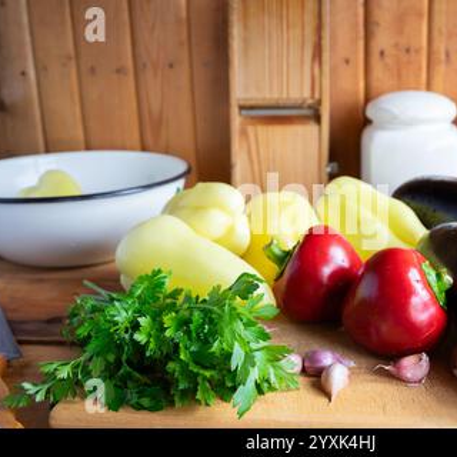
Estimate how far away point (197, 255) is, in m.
0.68
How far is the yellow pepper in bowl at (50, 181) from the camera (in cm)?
87.8
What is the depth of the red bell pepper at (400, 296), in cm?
57.1
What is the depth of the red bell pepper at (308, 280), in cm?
64.5
